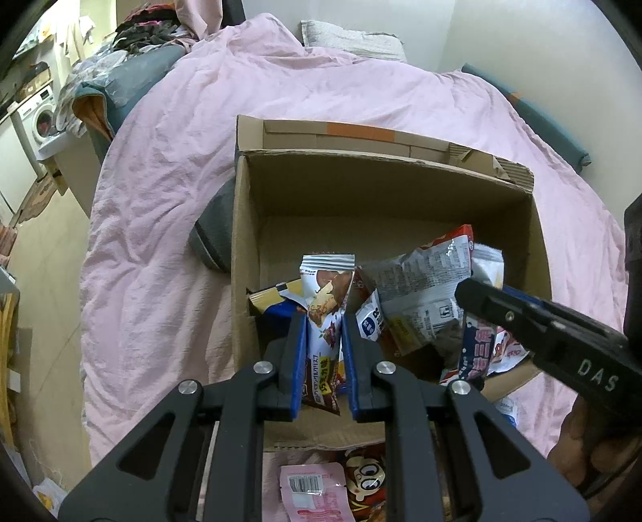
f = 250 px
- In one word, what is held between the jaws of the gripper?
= Packet
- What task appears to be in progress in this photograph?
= Moving packaged snacks with a gripper
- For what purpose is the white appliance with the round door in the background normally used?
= It is normally used for washing clothes.
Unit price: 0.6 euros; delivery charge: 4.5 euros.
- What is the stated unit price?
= 0.6 euros
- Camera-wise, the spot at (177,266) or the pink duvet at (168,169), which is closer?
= spot at (177,266)
